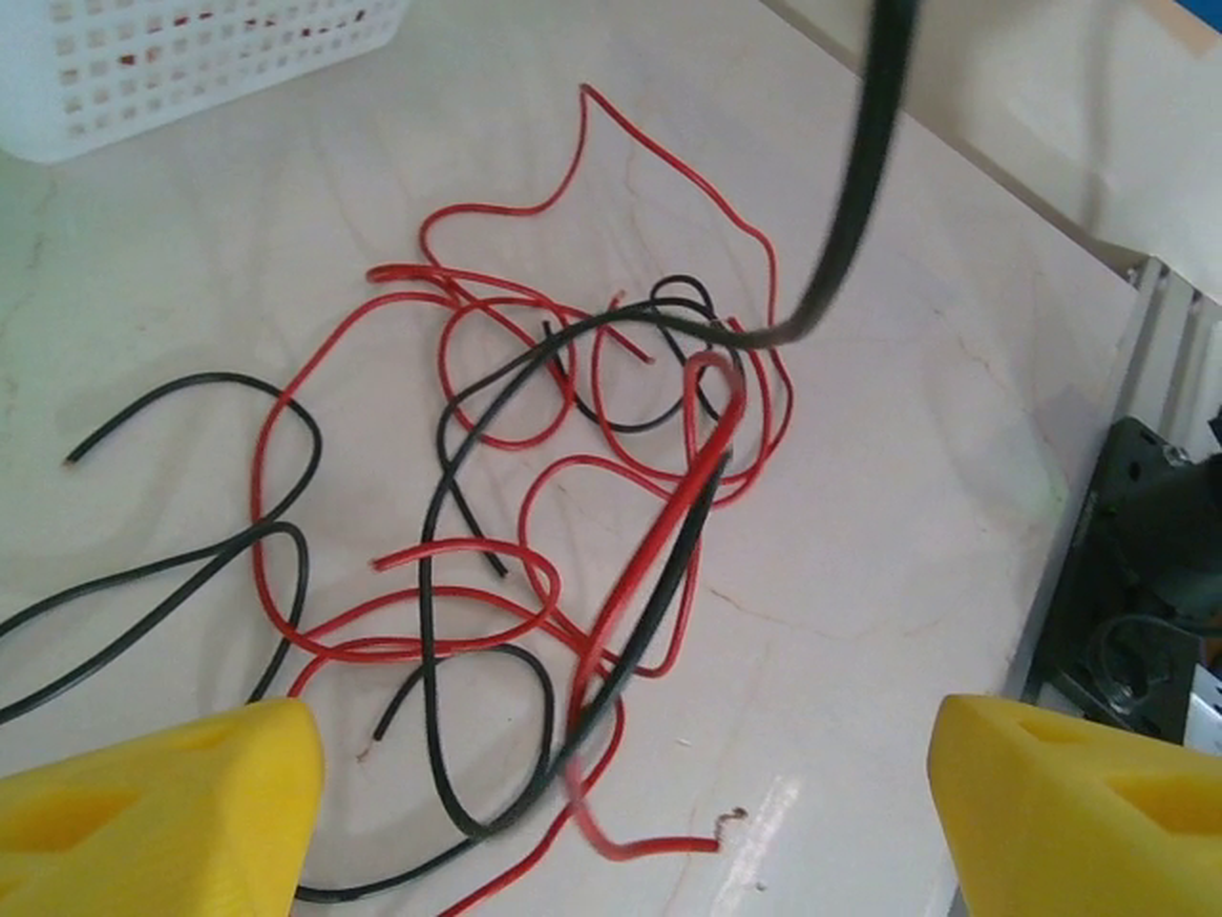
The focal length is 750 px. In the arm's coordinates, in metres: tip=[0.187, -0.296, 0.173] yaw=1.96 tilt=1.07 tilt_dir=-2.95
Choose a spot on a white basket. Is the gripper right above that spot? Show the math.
White basket: at (96, 71)
Going straight down, the gripper lands at: (444, 862)
Offset right in the picture ≈ -0.157 m
Offset up in the picture ≈ 0.232 m
Picture right, in the arm's axes = (cos(yaw), sin(yaw)) = (cos(1.96), sin(1.96)) = (-0.379, 0.925)
Picture up, in the arm's axes = (-sin(yaw), cos(yaw)) = (-0.925, -0.379)
Move = offset right * picture right + offset up * picture up = -0.157 * (-0.379, 0.925) + 0.232 * (-0.925, -0.379) = (-0.155, -0.233) m
Goal = tip + move = (0.187, -0.296) + (-0.155, -0.233) = (0.032, -0.529) m
Distance to move = sqrt((-0.155)^2 + (-0.233)^2) = 0.280 m
Lined up (within 0.02 m)? 0.280 >= 0.02, so no
